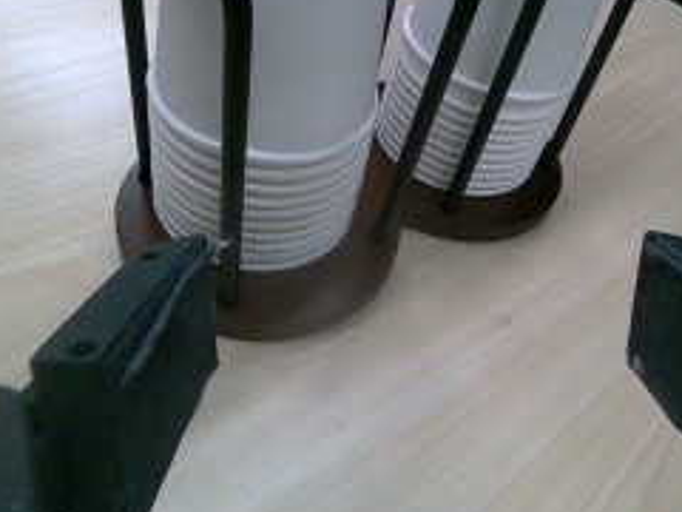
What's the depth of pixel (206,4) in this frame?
Its depth is about 6.1 inches.

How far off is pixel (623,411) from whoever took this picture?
About 8.7 inches from the camera.

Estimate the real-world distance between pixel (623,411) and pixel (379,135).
About 6.0 inches, straight-line.

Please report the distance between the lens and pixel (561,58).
Roughly 8.9 inches.

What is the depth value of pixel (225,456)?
7.3 inches from the camera.

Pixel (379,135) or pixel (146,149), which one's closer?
It's pixel (146,149).

